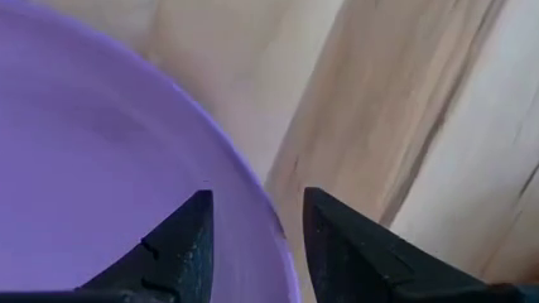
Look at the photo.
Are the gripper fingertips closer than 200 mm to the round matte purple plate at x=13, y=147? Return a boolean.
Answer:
true
